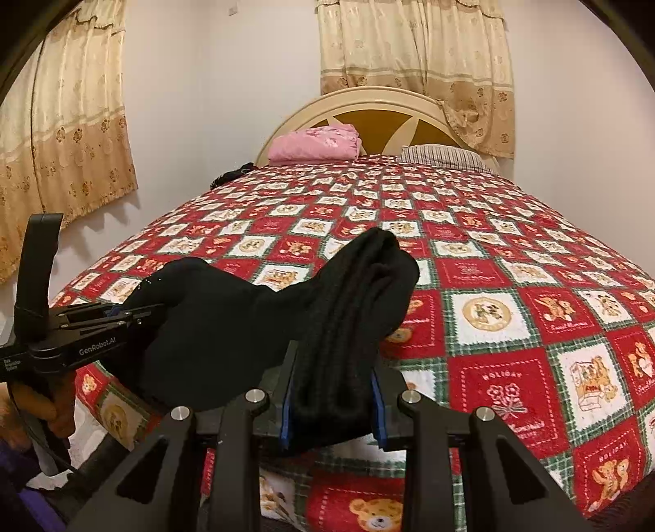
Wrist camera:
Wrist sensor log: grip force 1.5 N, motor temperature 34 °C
Pick the farther one: the surface at (243, 173) or the surface at (327, 165).

the surface at (243, 173)

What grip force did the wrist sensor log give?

1.5 N

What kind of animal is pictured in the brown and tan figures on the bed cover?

Teddy bears

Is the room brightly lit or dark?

Brightly lit

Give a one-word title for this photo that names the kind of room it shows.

Bedroom

Need the farther of the bedspread located at (507, 393) and the surface at (404, 123) from the camera.

the surface at (404, 123)

Is the surface at (405, 77) in front of the surface at (343, 447), as seen from the camera?

no

What's farther from the viewpoint: the surface at (199, 89) or the surface at (381, 170)?

the surface at (199, 89)

